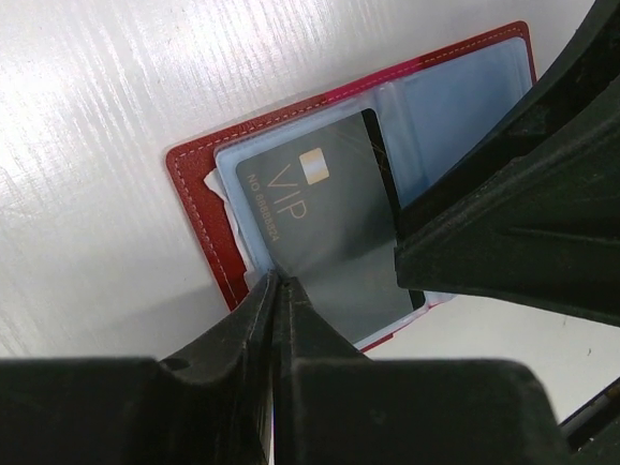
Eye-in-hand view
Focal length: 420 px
Q: Give three numbers, x, y, z, in inches: the position of the dark grey credit card relative to the camera, with axes x forward, y right, z up.
A: (5.8, 0.3, 0.6)
